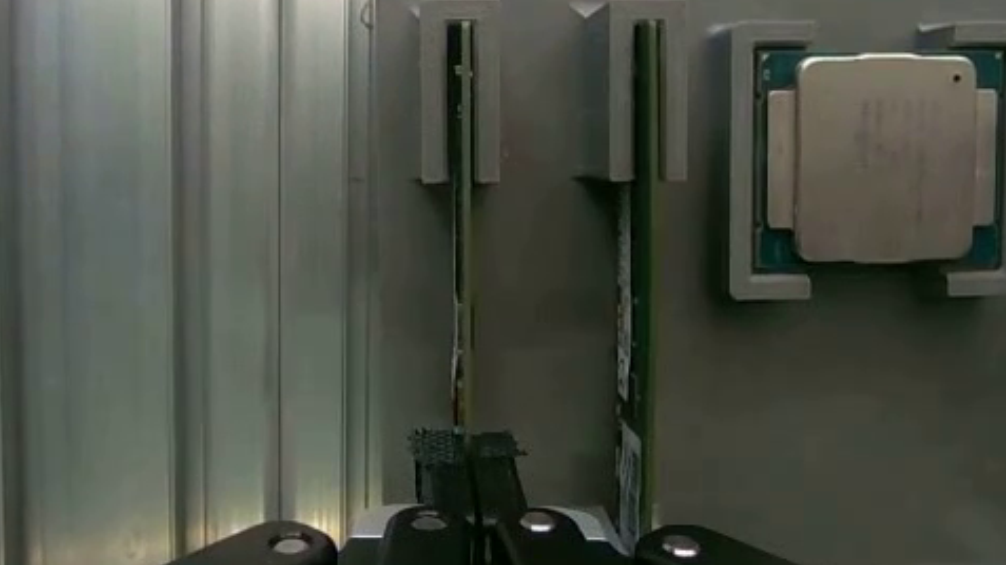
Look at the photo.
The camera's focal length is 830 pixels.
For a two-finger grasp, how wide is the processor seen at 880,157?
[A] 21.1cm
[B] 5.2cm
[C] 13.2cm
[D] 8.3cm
B
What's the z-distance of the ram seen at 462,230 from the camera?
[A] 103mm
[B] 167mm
B
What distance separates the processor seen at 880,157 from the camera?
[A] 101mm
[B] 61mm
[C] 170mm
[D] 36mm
C
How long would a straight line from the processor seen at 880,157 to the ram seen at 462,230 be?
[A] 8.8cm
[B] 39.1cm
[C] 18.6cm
A
